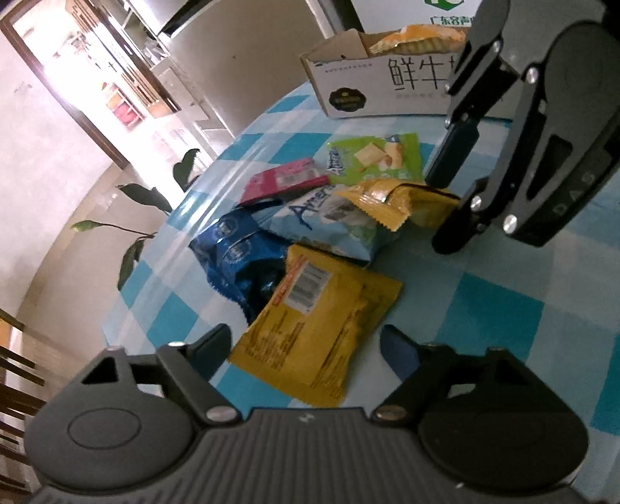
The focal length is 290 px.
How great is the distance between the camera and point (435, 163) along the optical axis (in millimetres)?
162

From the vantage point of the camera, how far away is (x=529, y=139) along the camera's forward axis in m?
0.075

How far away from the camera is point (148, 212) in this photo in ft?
4.034

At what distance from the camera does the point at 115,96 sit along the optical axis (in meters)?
2.873

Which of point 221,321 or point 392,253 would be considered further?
point 221,321

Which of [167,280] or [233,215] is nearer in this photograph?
[233,215]

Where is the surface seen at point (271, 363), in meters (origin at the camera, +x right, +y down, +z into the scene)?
(-0.019, 0.054, 0.145)

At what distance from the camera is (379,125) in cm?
26.3

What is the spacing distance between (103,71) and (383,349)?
14.573ft

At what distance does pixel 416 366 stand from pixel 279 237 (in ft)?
0.360

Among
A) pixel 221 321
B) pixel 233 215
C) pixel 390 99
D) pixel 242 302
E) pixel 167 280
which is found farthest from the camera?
pixel 167 280

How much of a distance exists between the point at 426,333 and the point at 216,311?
0.159m

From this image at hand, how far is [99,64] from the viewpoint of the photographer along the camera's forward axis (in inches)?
92.51

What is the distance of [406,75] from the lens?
8.57 inches

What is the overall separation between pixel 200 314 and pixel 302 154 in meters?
0.186

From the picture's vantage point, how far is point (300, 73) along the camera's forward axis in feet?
1.730

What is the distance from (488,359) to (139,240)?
2.257 ft

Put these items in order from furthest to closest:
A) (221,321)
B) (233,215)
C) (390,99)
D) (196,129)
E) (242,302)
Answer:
(196,129) → (390,99) → (221,321) → (233,215) → (242,302)

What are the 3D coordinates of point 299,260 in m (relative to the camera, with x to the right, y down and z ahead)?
(-0.005, 0.000, 0.163)

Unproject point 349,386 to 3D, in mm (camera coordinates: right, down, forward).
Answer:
(24, 71, 151)

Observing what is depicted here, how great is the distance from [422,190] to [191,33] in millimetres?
807

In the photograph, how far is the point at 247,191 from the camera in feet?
0.743
